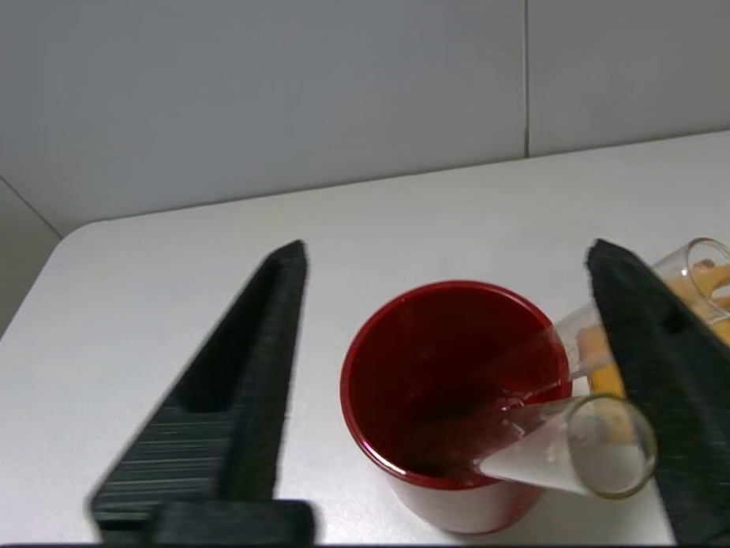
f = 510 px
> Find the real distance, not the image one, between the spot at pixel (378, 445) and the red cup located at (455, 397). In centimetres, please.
about 7.2 centimetres
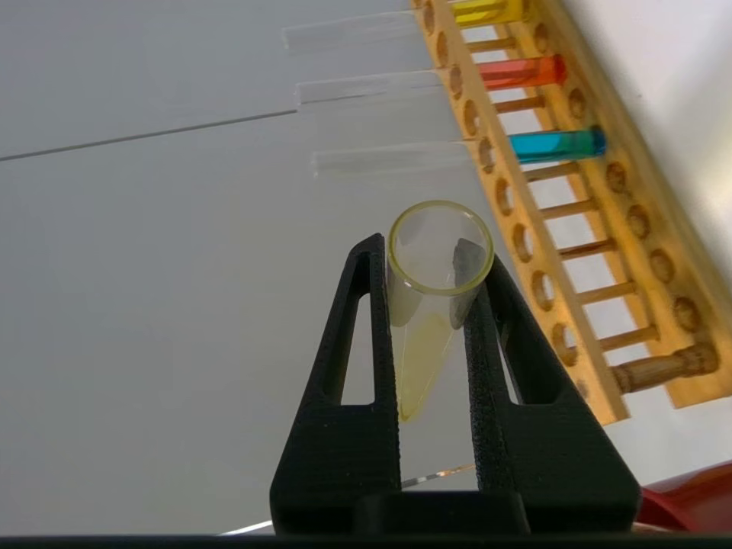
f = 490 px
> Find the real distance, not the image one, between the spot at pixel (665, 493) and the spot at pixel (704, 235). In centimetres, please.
about 13.5 centimetres
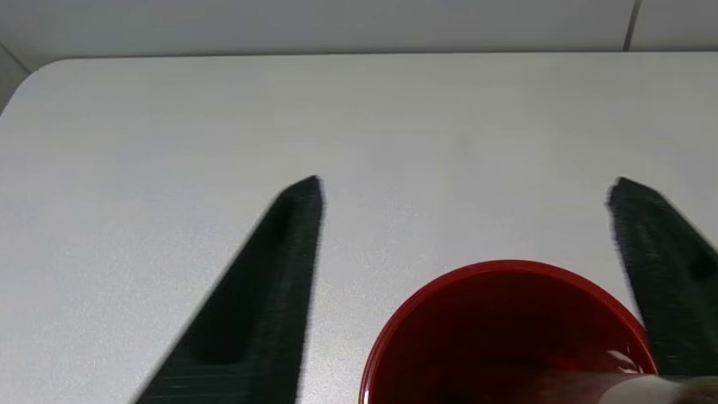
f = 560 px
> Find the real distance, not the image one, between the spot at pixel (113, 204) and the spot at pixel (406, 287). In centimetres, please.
about 17.9 centimetres
